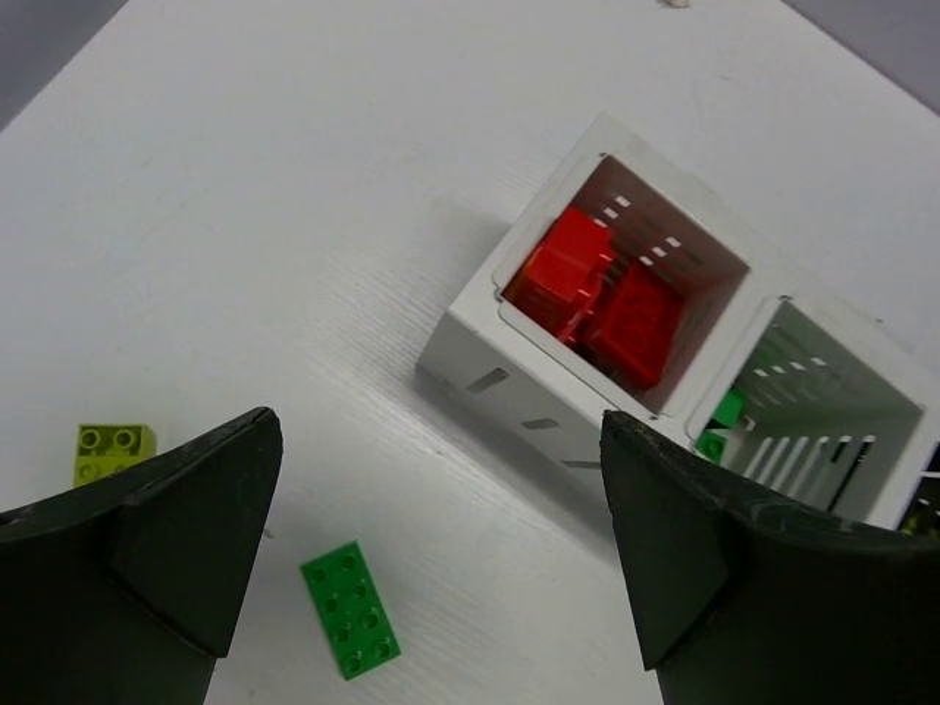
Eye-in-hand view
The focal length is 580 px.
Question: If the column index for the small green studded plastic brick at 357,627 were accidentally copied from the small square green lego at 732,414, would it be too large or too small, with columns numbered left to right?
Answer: too large

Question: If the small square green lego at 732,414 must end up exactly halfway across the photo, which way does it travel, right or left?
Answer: left

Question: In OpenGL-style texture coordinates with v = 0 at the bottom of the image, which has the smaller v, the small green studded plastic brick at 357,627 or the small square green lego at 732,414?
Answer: the small green studded plastic brick

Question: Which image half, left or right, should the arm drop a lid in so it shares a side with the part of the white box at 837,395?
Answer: right

